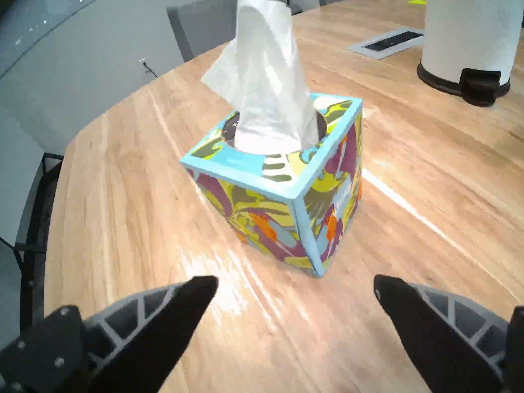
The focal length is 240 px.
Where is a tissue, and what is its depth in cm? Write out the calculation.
Pixel: (265, 73)
Edge pixels: (237, 1), (277, 153)
Size in pixels = √((277 - 237)² + (153 - 1)²) = 157 px
Real size ≈ 9.3 cm
Depth = focal length · real size / size in pixels = 240 · 9.3 / 157 = 14.2 cm
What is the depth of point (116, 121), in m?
0.603
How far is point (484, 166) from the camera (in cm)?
28.4
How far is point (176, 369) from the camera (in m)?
0.215
